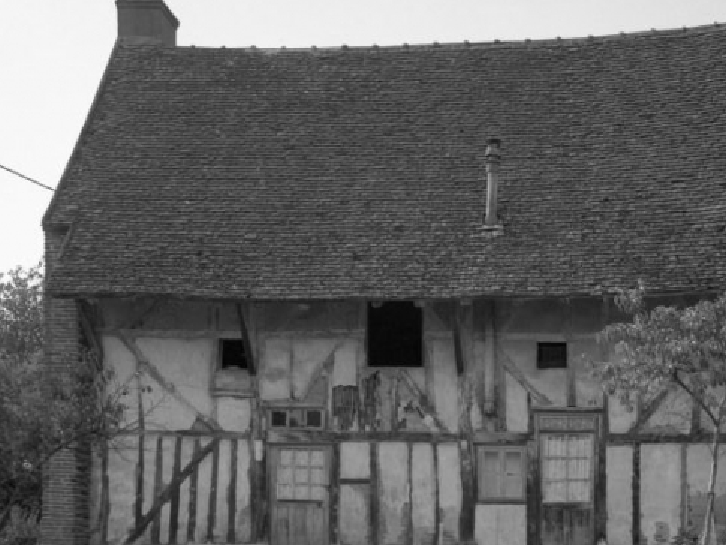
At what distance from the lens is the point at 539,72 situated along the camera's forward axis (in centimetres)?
2757

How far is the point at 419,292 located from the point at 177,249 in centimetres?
374

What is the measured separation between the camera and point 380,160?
26156 mm

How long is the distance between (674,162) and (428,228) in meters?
3.77

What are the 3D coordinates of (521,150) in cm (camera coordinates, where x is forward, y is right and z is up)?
(2594, 242, 186)

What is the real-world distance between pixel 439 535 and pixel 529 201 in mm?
5045

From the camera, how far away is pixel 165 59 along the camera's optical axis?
28558 mm

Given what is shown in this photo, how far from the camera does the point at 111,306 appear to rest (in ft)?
80.7

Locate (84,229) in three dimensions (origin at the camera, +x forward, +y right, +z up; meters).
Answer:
(25.05, -4.09, 0.63)

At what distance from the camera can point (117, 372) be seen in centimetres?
2446

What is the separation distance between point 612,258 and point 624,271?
0.40 metres

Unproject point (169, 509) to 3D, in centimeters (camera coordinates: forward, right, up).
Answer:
(2419, -274, -337)

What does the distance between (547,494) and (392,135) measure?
6419 millimetres

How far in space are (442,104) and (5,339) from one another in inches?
683

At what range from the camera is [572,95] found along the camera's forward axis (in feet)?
88.3

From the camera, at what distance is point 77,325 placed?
24.6 m

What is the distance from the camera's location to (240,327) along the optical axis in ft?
79.7

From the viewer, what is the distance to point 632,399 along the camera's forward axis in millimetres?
23135
